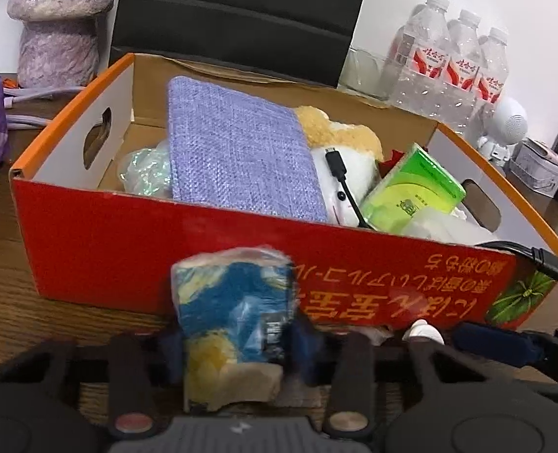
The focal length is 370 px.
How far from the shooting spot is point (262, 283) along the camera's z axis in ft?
0.430

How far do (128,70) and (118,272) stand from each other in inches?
8.35

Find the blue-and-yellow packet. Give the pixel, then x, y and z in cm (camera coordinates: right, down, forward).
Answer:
(233, 319), at (-1.6, 3.3, 12.7)

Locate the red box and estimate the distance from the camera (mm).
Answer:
(127, 240), 133 mm

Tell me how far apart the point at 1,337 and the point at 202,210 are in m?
0.117

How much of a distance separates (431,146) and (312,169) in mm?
217

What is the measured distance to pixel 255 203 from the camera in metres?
0.193

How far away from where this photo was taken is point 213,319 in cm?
12.7

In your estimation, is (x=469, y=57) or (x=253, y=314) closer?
(x=253, y=314)

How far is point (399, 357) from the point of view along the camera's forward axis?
9.3 cm

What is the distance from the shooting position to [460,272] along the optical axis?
173mm

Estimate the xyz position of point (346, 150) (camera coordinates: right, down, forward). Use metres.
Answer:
(0.051, -0.056, 0.265)

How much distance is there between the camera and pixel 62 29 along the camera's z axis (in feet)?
1.046

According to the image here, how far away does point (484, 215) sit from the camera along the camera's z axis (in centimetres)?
29.5

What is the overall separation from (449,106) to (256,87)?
1.099 feet

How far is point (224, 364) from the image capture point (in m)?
0.121

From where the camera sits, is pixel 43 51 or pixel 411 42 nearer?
pixel 43 51

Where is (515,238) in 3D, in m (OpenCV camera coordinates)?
(0.195, 0.009, 0.256)

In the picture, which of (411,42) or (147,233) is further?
(411,42)
